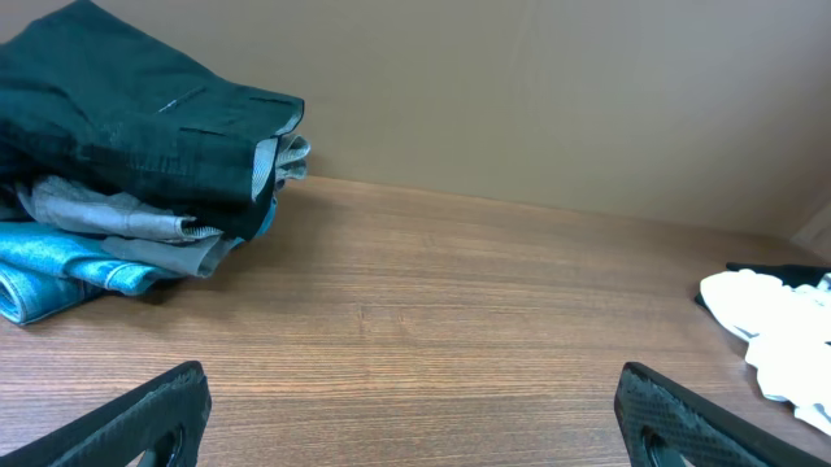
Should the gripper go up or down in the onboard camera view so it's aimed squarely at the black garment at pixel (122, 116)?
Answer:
up
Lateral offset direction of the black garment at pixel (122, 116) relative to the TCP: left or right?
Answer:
left
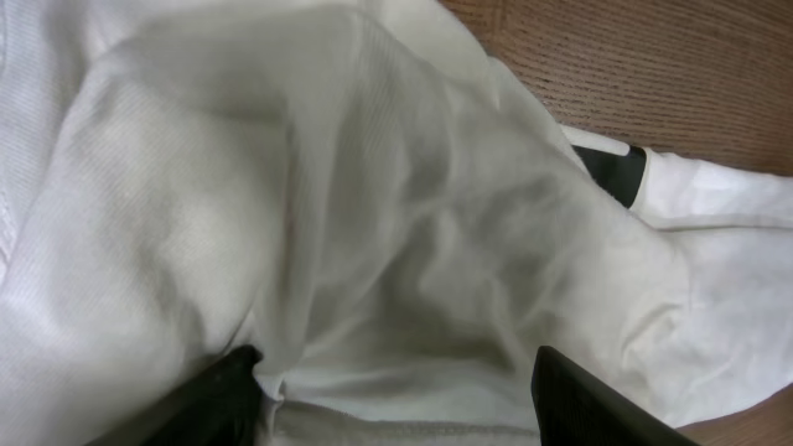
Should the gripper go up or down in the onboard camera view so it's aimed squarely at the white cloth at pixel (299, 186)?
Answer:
up
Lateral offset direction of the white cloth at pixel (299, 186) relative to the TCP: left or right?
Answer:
left
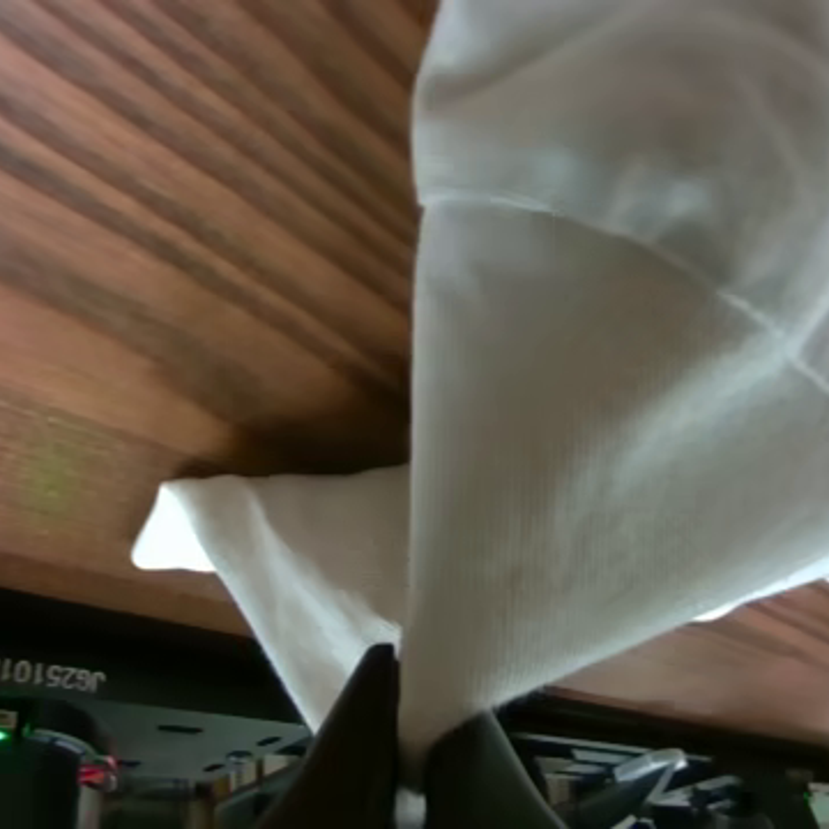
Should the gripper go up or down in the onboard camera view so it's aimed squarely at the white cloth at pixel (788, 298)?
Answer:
up
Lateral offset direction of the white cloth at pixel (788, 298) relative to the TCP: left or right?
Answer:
right
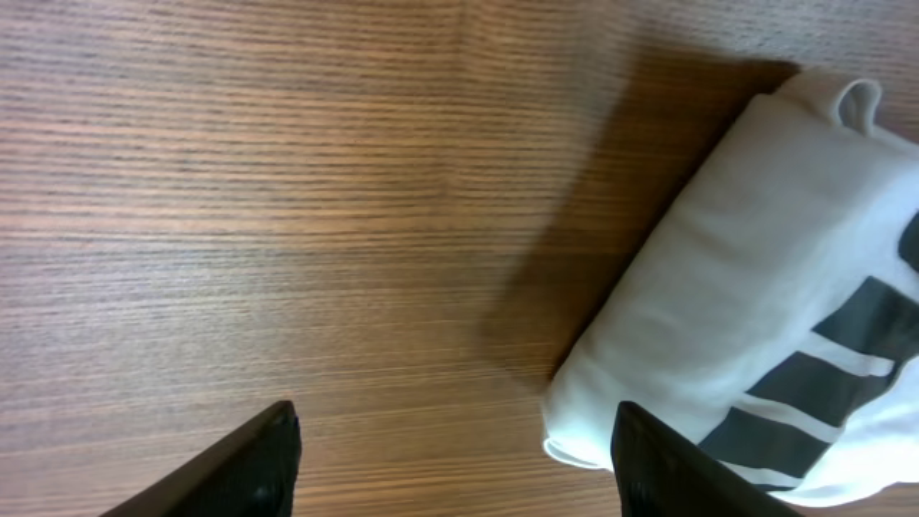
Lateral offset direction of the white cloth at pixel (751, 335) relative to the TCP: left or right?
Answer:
right
